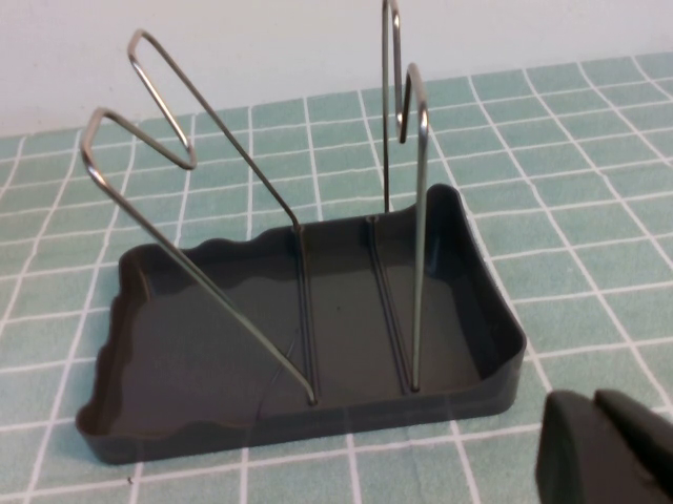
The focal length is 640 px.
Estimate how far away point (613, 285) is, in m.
0.372
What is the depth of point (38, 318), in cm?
37.8
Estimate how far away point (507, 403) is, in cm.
30.7
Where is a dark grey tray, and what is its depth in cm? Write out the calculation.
Location: (211, 358)
Endpoints: (103, 348), (501, 295)
Span in pixels = √((501 - 103)² + (348 - 295)²) = 402 px
Real span ≈ 21.0 cm
Depth = focal length · real span / span in pixels = 640 · 21.0 / 402 = 33.4 cm
